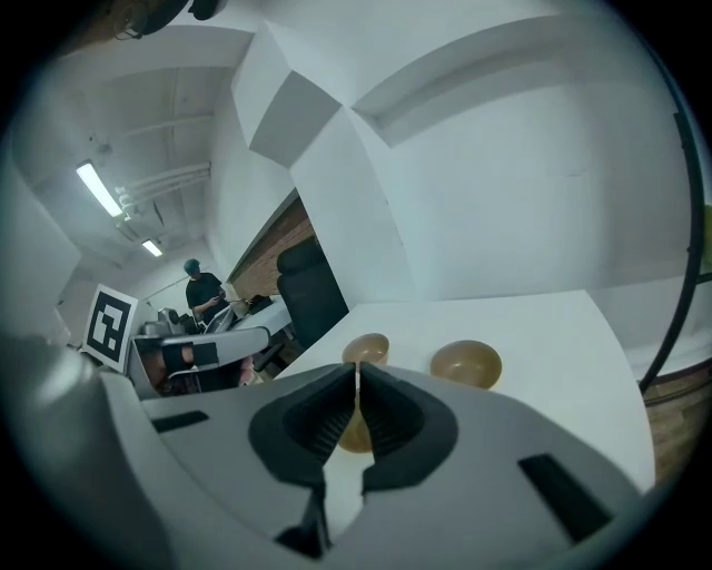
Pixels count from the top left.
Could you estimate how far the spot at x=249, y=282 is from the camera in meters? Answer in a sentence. It's about 2.70 metres away.
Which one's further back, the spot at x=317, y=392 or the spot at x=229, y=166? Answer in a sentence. The spot at x=229, y=166 is deeper.
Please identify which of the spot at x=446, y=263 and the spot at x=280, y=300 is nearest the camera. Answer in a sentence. The closer one is the spot at x=446, y=263.
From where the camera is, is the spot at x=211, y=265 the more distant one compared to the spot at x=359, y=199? Yep
